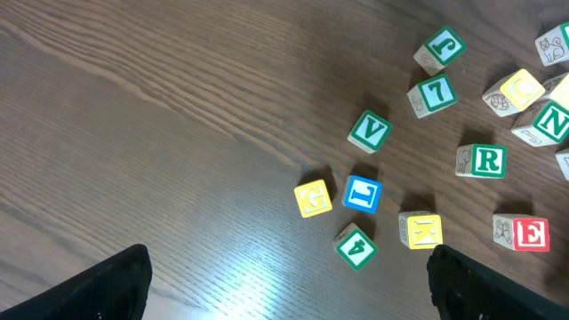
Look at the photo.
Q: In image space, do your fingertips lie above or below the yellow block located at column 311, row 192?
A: The fingertips appear below the yellow block located at column 311, row 192 in the camera image.
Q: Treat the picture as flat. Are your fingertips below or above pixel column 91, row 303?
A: In the picture, the fingertips are above pixel column 91, row 303.
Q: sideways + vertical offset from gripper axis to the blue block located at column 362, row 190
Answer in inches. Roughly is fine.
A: In the end effector's frame, pointing the fingers straight at the blue block located at column 362, row 190 calls for a shift of 3 inches right and 3 inches down.
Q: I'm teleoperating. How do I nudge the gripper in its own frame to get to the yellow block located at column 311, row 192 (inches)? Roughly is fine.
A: It's 1 inch right, 3 inches down and 6 inches forward.
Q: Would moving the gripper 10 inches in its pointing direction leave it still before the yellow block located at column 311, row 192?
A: No.
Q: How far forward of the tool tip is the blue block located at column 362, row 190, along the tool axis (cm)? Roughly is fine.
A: 16 centimeters.
